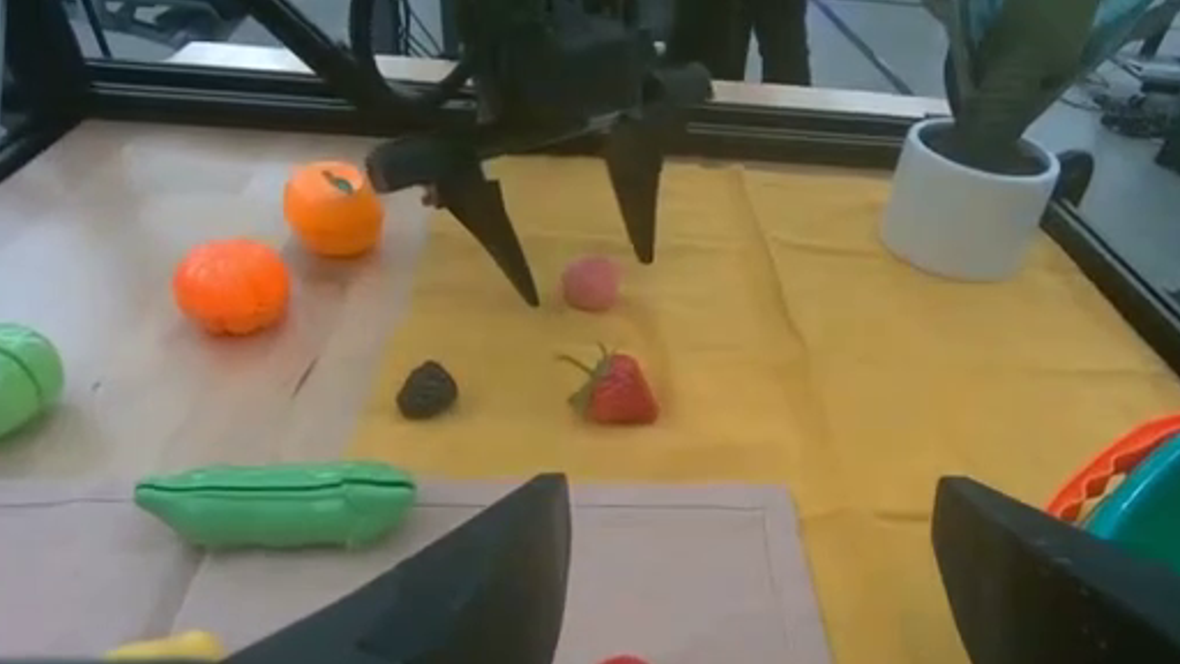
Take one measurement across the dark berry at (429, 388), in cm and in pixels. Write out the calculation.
Actual span ≈ 2.8 cm
Opposite edges: (403, 415), (447, 371)
Span in the image = sqrt((447 - 403)^2 + (415 - 371)^2) = 62 px
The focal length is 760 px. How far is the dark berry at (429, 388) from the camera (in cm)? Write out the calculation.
Depth = focal length * actual span / span in the image = 760 * 2.8 / 62 = 34.3 cm
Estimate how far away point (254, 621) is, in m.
0.259
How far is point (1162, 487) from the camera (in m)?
0.241
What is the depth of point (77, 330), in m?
0.367
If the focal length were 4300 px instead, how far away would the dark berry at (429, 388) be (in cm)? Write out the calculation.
Depth = focal length * actual span / span in the image = 4300 * 2.8 / 62 = 194.2 cm
